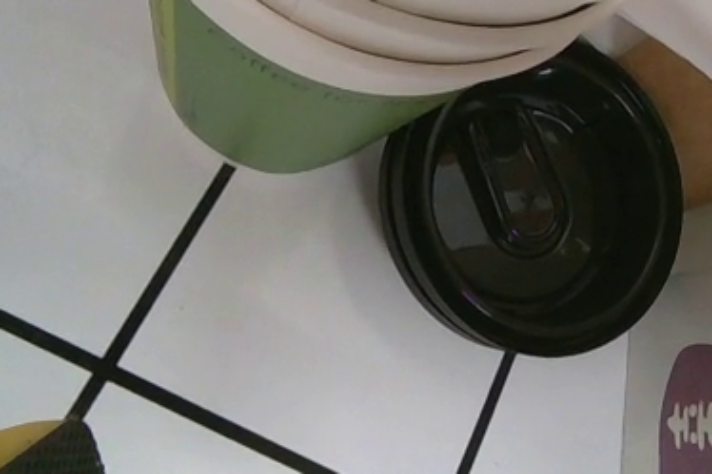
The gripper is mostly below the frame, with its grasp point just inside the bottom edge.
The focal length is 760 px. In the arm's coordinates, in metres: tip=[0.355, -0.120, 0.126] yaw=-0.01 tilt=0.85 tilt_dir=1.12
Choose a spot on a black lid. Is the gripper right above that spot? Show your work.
Black lid: pixel (530, 198)
Going straight down, the gripper lands at: (266, 430)
Offset right in the image ≈ 0.069 m
Offset up in the image ≈ 0.066 m
Image right, in the arm's axes = (cos(yaw), sin(yaw)) = (cos(-0.01), sin(-0.01)) = (1.000, -0.010)
Image up, in the arm's axes = (-sin(yaw), cos(yaw)) = (0.010, 1.000)
Move = offset right × image right + offset up × image up = 0.069 × (1.000, -0.010) + 0.066 × (0.010, 1.000) = (0.070, 0.065) m
Target = tip + move = (0.355, -0.120) + (0.070, 0.065) = (0.425, -0.055) m
Distance to move = √(0.070² + 0.065²) = 0.096 m
Lined up (within 0.02 m)? 0.096 ≥ 0.02, so no
